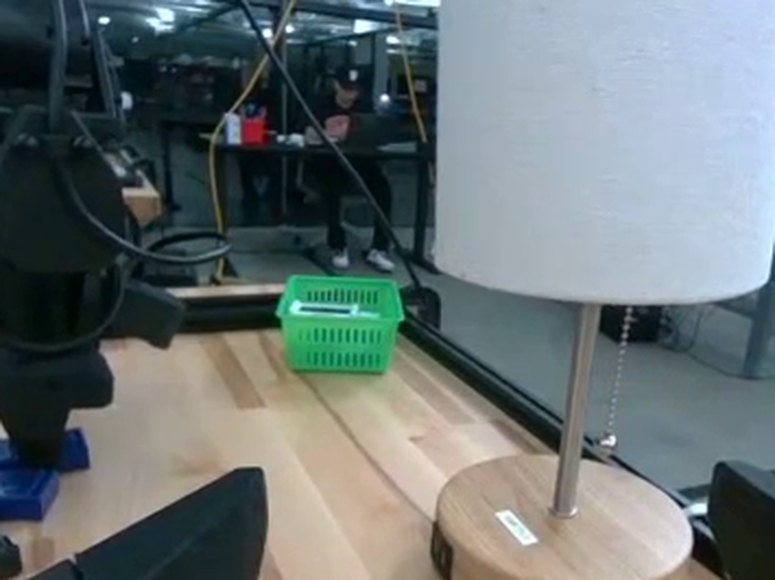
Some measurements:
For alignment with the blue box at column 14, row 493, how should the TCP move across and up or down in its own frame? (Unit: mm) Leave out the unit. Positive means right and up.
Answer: -250, -141
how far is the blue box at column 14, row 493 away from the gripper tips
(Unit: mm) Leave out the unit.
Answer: 385
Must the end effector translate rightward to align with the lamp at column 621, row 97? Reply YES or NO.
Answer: YES
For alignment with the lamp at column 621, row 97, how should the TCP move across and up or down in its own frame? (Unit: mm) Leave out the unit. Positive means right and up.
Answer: 55, 64
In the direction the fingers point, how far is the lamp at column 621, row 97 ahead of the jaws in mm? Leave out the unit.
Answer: 175
